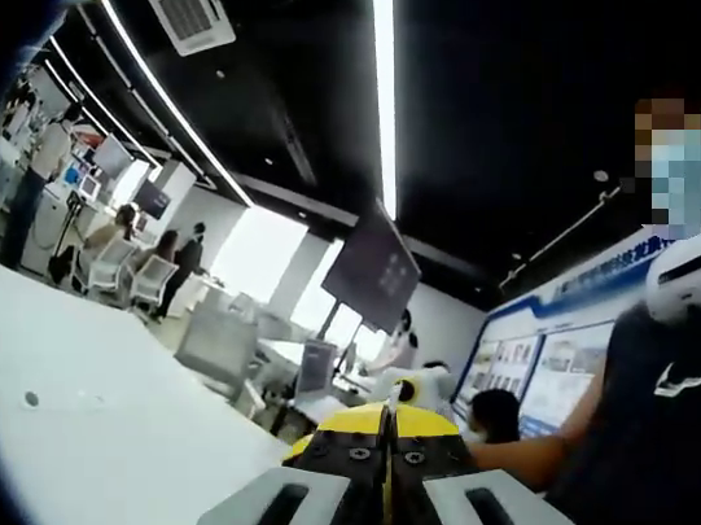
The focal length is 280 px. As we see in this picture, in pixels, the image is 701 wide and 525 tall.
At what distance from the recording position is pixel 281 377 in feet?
6.90

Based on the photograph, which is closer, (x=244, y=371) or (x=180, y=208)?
(x=244, y=371)

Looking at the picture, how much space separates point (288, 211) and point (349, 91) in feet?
11.45

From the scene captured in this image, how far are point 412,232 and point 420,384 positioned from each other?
3913 mm

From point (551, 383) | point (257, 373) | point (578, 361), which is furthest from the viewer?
point (257, 373)

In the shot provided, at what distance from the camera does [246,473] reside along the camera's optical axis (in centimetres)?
47.2

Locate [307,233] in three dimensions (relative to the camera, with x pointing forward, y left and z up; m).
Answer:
(5.492, 0.870, 0.573)

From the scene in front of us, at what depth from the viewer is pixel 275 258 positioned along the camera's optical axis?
531.5 cm

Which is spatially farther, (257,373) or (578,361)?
(257,373)

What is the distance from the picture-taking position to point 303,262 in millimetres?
5265

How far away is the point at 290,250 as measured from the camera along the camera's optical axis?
5.36m

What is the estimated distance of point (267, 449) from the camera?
25.10 inches

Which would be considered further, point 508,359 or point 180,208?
point 180,208

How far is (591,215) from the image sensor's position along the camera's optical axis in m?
1.71

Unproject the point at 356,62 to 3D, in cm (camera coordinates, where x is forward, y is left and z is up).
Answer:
(185.6, 1.3, 167.4)

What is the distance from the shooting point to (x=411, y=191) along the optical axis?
122.47 inches

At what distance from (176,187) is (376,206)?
20.198 feet

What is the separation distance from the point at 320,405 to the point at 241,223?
5354 millimetres

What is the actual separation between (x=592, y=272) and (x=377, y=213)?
6.656 feet

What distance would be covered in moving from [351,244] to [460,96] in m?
1.66

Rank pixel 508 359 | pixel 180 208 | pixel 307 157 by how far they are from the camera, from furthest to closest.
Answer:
pixel 180 208, pixel 307 157, pixel 508 359

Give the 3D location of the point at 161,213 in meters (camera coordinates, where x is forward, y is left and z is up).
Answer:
(3.017, 2.584, 0.682)

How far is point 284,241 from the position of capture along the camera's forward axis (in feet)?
17.81
